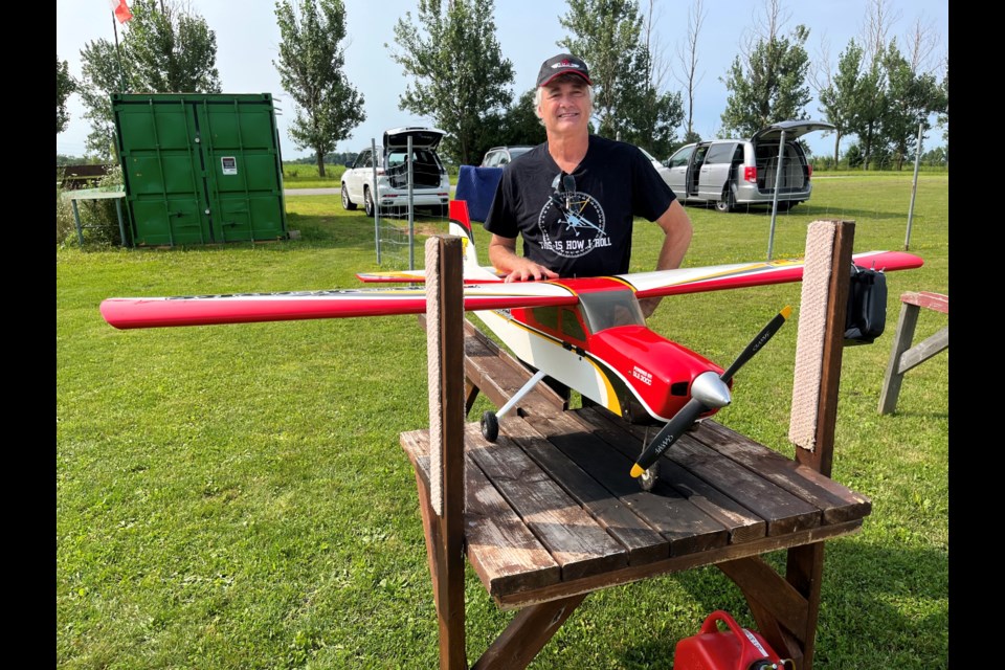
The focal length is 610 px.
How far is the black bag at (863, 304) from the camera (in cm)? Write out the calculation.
Edge pixels: (870, 268), (863, 344)
Physical size ~ 28.3 cm
Size in the image = sqrt((870 - 863)**2 + (344 - 268)**2) = 76 px
Depth = focal length * physical size / size in the image = 610 * 28.3 / 76 = 227.1 cm
